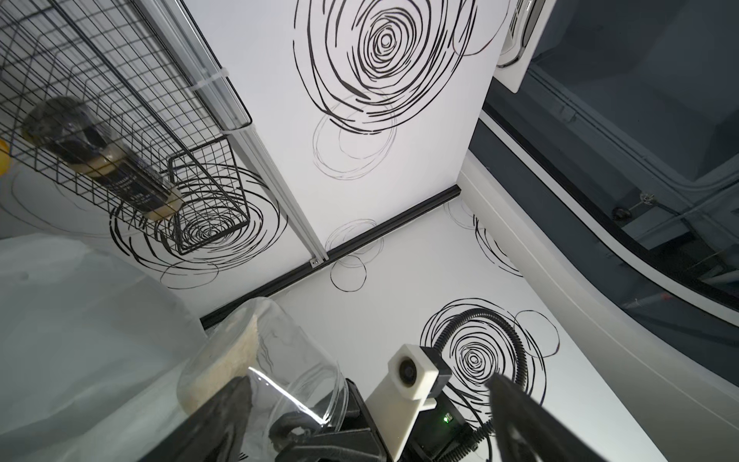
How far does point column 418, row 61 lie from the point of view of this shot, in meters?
0.469 m
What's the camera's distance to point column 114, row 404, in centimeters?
25.7 cm
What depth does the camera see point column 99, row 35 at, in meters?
0.251 m
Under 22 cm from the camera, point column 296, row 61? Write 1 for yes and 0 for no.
0
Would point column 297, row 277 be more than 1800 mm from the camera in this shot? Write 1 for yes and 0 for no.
0
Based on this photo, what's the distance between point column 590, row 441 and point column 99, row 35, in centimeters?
107.4 cm
